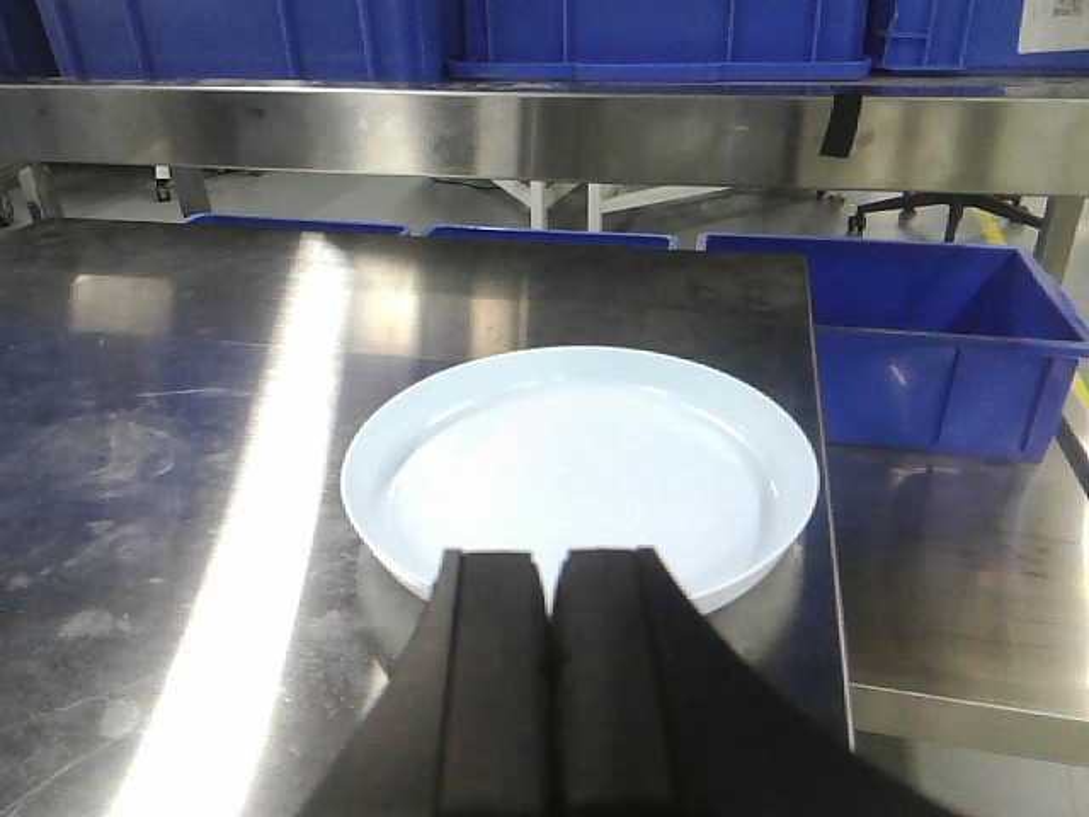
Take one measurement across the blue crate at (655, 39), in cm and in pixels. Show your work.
Actual span ≈ 33.0 cm
Endpoints: (465, 39), (863, 39)
Span in pixels = 863 − 465 = 398 px
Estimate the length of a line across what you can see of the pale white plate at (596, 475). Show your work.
Actual span ≈ 18.2 cm
Endpoints: (343, 462), (817, 488)
Span in pixels = √((817 − 343)² + (488 − 462)²) = 475 px
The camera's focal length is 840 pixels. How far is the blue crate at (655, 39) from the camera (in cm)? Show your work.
Depth = focal length × actual span ÷ span in pixels = 840 × 33.0 ÷ 398 = 69.6 cm
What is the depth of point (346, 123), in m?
0.608
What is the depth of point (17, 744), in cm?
24.7
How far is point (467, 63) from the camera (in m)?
0.732
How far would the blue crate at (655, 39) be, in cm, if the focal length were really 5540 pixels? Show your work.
Depth = focal length × actual span ÷ span in pixels = 5540 × 33.0 ÷ 398 = 459.3 cm
